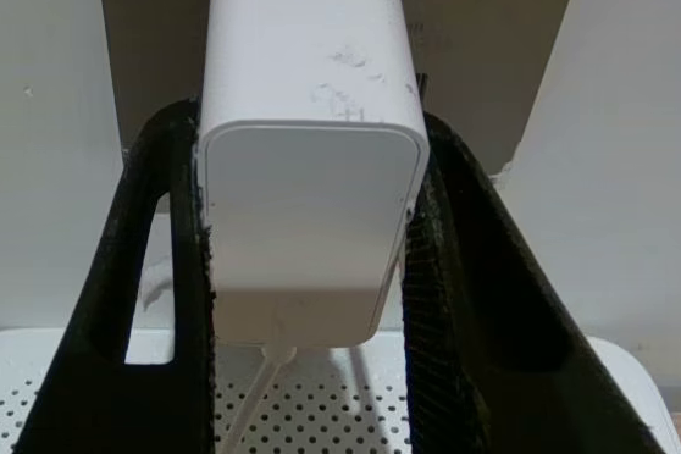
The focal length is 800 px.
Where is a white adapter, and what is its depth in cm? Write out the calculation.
Pixel: (311, 149)
Edge pixels: (201, 130), (425, 136)
Size in the image = sqrt((425 - 201)**2 + (136 - 130)**2) = 224 px
True size ~ 2.9 cm
Distance = focal length * true size / size in the image = 800 * 2.9 / 224 = 10.4 cm
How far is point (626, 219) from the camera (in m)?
0.194
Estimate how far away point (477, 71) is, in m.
0.155
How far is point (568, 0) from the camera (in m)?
0.144
